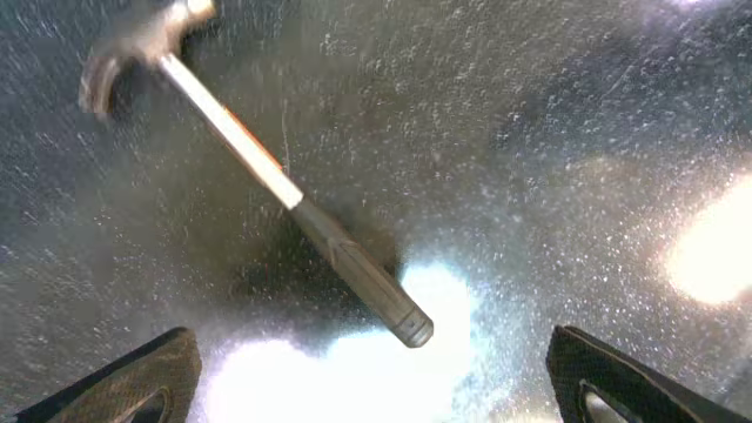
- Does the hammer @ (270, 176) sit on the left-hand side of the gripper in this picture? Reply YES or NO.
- YES
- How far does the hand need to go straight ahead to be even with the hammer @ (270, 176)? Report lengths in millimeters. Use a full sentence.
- For the fingertips to be even with the hammer @ (270, 176), the arm must advance 81 mm.
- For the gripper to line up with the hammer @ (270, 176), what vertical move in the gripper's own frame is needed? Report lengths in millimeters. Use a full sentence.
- According to the wrist camera, the hammer @ (270, 176) sits relative to the claw's center line at 9 mm up.
